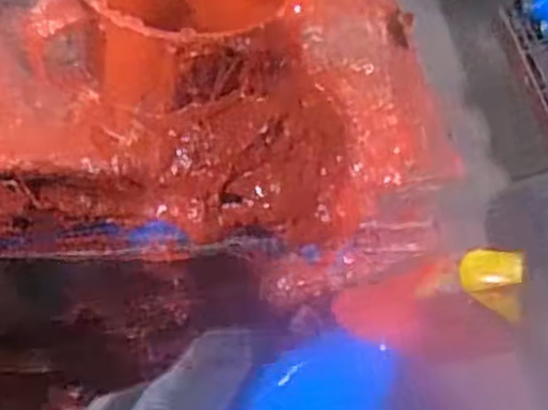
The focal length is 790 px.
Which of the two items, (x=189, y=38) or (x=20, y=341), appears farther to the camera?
(x=20, y=341)

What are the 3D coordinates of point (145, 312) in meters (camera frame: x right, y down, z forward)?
(-0.113, 0.095, 0.696)

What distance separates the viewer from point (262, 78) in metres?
0.439

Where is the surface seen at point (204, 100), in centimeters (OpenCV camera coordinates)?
(-4.0, -6.0, 44.6)

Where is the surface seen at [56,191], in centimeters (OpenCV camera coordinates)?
(-12.8, -0.8, 45.5)

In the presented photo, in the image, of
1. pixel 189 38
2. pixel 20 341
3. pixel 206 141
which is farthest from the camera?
pixel 20 341

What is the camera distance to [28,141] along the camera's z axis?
17.61 inches

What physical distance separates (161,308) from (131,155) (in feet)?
0.895

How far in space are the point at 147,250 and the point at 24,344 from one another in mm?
216

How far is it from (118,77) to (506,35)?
0.519m

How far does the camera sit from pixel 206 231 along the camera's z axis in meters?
0.479

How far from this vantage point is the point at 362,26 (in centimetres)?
53.3

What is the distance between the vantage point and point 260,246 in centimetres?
53.0

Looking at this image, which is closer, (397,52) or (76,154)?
(76,154)

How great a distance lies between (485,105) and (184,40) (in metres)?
0.654

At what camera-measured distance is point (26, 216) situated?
0.454 metres

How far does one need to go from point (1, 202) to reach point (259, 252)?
0.174m

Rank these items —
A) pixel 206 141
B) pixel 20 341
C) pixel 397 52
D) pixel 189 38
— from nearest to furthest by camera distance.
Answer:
pixel 189 38, pixel 206 141, pixel 397 52, pixel 20 341

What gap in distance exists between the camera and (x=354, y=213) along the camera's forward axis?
1.566 feet

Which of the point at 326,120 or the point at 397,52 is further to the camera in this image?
the point at 397,52

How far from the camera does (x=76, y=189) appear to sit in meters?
0.455

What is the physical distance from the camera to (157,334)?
69.5 centimetres

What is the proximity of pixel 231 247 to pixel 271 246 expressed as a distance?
2.7 cm
